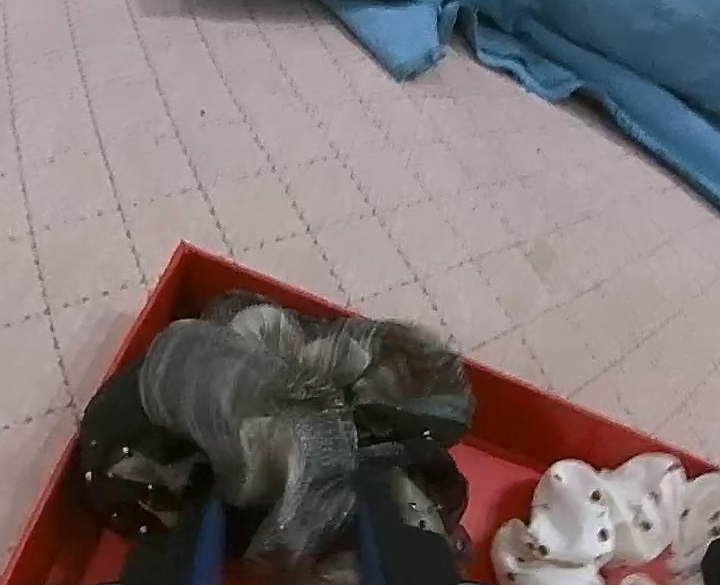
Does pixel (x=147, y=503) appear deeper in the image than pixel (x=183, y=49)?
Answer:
No.
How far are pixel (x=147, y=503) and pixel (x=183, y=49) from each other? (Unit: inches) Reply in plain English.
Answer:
A straight line from pixel (x=147, y=503) to pixel (x=183, y=49) would be 9.8 inches long.
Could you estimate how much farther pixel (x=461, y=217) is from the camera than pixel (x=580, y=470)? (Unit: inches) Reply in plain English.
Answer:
Compared with pixel (x=580, y=470), pixel (x=461, y=217) is farther from the lens by 3.8 inches.
